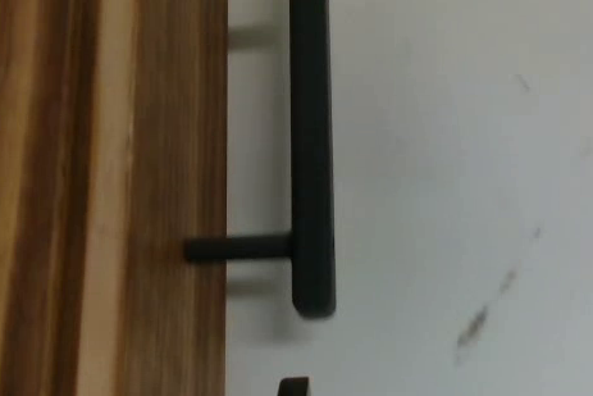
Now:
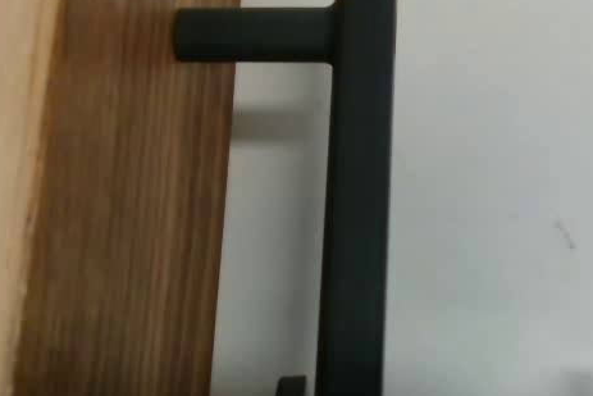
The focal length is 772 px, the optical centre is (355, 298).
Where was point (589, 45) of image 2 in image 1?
out of view
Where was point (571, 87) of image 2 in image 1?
out of view
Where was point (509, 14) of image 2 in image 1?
out of view
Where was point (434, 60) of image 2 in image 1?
out of view
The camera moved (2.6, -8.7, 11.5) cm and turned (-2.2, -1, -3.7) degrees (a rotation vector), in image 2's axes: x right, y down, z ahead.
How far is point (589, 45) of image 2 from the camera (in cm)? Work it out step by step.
In image 1: out of view, so can't triangulate
Estimated depth ≈ 24.7 cm
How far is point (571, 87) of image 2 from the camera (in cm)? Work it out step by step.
In image 1: out of view, so can't triangulate
Estimated depth ≈ 24.5 cm
